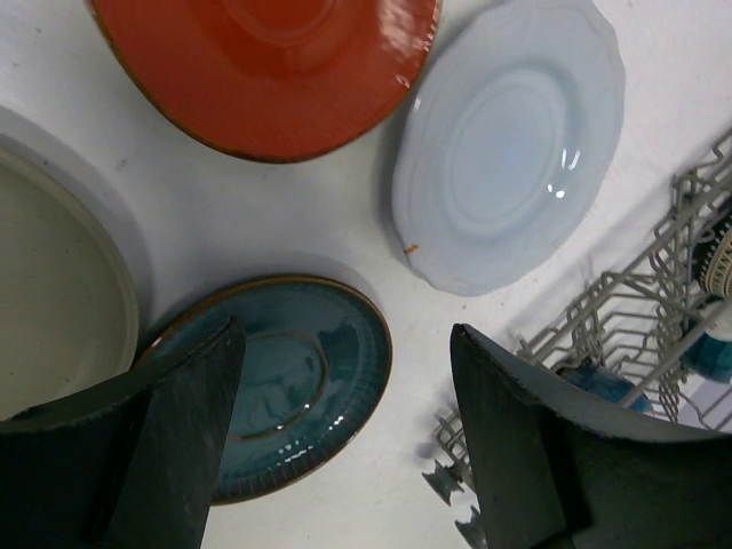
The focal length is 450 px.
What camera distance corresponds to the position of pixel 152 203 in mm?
164

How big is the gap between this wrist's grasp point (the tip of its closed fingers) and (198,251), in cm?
7.5

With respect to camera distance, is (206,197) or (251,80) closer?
(251,80)

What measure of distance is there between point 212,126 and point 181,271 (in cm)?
6.4

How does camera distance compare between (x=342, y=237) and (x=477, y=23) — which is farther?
(x=342, y=237)

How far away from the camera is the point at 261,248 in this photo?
0.195m

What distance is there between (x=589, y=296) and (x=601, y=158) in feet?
0.466

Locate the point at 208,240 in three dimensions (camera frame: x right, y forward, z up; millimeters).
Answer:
(-63, 181, 15)

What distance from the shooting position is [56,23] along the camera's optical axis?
128 millimetres

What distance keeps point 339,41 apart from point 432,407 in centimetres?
25.2

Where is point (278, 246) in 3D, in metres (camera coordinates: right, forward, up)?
(-0.038, 0.199, 0.014)

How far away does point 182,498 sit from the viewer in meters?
0.101

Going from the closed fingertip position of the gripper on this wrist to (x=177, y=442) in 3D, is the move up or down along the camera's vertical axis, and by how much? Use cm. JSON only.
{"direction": "down", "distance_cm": 1.9}

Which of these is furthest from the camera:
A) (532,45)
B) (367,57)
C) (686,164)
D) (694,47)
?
(686,164)

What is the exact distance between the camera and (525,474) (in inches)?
3.22

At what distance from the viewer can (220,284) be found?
0.634 feet

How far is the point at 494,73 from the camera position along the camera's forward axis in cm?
20.2

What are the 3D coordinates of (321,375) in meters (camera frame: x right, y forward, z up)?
(-0.023, 0.245, -0.054)

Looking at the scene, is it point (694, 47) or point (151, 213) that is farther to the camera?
point (694, 47)

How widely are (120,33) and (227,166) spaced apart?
57mm

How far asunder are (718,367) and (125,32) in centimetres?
58.6

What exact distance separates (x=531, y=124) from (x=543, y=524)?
213 mm

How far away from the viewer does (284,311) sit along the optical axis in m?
0.208

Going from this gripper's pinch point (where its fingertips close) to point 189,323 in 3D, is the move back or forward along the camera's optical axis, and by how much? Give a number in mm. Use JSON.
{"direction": "forward", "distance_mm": 32}

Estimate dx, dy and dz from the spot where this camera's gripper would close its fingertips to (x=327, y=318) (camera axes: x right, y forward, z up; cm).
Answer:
(-1.2, 7.3, -0.3)

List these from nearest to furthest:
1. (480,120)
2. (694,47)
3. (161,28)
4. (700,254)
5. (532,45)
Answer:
1. (161,28)
2. (532,45)
3. (480,120)
4. (694,47)
5. (700,254)

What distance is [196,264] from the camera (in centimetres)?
18.4
